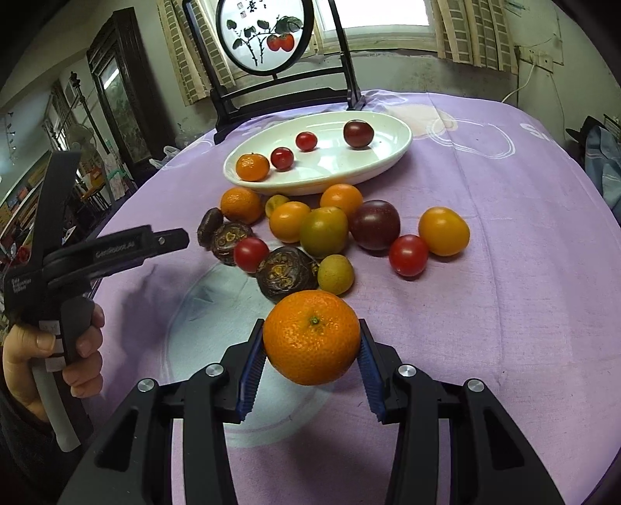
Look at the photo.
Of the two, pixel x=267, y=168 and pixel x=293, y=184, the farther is pixel x=267, y=168.
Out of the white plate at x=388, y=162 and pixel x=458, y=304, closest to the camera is pixel x=458, y=304.
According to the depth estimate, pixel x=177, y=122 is 48.9 in from the camera.
